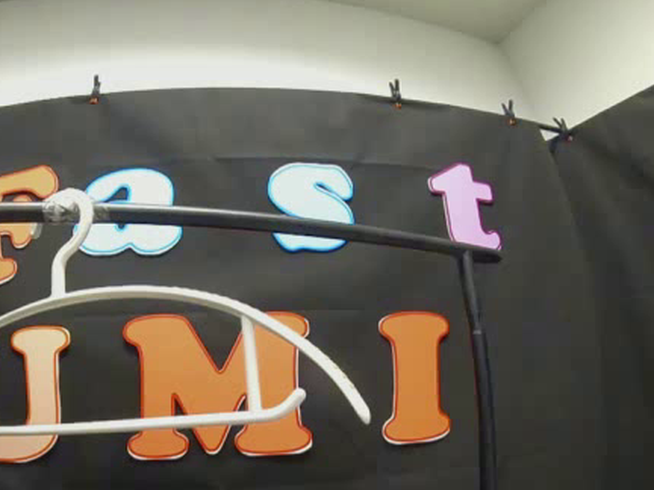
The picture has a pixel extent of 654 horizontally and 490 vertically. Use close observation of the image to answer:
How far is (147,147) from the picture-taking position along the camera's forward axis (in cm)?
114.2

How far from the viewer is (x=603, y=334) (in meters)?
1.26

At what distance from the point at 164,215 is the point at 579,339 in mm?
1244

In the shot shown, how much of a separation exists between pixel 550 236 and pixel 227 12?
5.334ft

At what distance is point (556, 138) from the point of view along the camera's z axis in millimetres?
1588

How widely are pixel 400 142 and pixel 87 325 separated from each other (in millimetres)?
976

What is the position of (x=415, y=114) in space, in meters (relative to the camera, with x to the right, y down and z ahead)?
(0.274, -0.457, 1.401)

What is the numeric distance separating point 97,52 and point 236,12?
2.156ft

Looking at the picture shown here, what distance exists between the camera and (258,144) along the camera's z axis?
1.22 m

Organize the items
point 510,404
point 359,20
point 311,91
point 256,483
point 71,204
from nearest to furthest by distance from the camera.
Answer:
point 71,204 < point 256,483 < point 510,404 < point 311,91 < point 359,20

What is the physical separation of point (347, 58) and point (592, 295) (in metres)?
1.41

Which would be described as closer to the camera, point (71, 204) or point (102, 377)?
point (71, 204)

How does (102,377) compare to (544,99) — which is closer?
(102,377)

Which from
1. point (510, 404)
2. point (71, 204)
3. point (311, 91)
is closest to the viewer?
point (71, 204)

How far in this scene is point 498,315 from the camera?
1178 millimetres

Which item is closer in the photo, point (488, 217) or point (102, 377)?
point (102, 377)

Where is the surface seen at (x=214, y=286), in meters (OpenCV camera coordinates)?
(-0.243, 0.100, 1.025)

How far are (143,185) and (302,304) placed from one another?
0.49m

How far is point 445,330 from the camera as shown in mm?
1089

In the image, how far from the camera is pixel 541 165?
58.19 inches

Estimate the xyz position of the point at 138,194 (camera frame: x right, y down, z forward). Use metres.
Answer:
(-0.430, -0.152, 1.078)

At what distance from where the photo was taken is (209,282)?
3.372ft

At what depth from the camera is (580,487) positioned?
1.02 m
